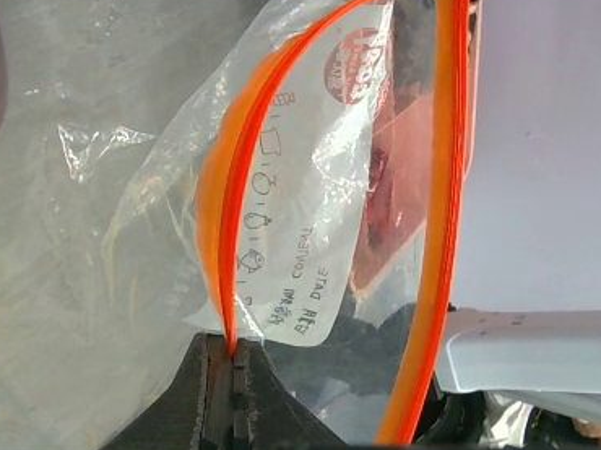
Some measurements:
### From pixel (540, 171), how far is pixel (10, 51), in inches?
24.6 inches or so.

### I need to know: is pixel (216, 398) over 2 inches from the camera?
yes

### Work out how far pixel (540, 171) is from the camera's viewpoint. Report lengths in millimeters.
773 millimeters from the camera.

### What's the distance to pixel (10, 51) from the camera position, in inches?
It's roughly 12.3 inches from the lens.

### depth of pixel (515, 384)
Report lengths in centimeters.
Looks like 51.4 centimeters.

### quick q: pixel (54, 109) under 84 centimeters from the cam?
yes

